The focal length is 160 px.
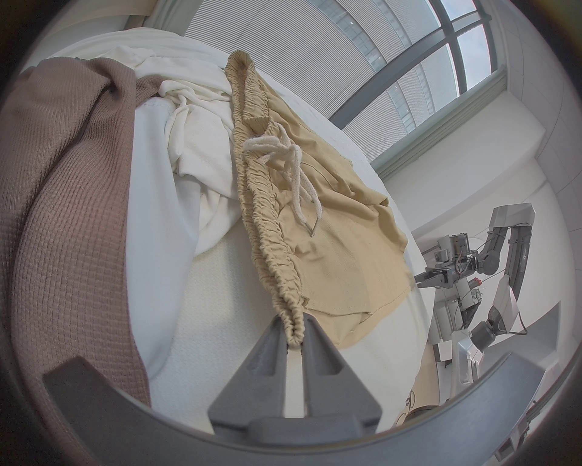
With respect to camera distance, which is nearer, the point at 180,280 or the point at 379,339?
the point at 180,280

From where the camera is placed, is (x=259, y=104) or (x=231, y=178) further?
(x=259, y=104)

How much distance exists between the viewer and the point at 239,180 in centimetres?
10.9

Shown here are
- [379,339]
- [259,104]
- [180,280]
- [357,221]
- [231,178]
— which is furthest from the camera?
[357,221]

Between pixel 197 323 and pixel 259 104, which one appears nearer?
pixel 197 323

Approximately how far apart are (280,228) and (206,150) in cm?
7.9

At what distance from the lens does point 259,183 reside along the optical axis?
11.3cm

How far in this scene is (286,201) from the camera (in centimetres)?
14.1

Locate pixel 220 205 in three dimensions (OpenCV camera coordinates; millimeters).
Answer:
(-51, -20, 107)

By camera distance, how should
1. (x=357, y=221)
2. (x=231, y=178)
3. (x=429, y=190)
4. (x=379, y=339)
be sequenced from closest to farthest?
(x=231, y=178) → (x=379, y=339) → (x=357, y=221) → (x=429, y=190)

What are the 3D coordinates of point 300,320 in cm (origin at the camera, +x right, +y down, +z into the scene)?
(0.5, 4.3, 7.2)

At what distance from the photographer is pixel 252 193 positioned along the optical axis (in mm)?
109

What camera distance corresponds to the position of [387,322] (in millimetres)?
196

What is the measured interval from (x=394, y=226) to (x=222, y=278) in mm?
389

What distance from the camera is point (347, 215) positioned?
248 mm

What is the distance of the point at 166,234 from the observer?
0.223 feet

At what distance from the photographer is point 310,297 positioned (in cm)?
12.2

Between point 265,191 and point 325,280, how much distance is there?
9.8 cm

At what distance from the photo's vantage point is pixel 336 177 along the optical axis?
0.219m

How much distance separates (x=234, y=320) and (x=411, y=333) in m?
0.363

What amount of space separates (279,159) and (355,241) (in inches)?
6.53

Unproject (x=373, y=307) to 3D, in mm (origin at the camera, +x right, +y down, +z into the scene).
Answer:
(110, 98, 180)

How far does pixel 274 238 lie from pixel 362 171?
669 mm
